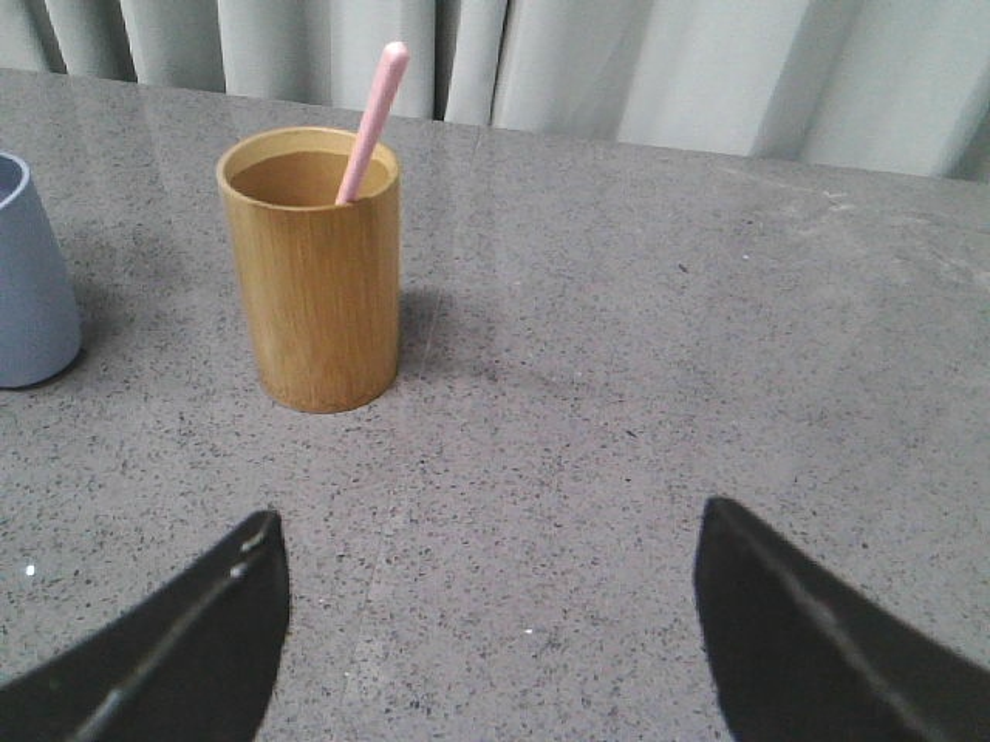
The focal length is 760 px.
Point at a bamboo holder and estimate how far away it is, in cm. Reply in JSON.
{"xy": [317, 262], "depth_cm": 34.2}
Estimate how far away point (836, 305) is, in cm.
52.6
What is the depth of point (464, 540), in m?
0.36
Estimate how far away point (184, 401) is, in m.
0.41
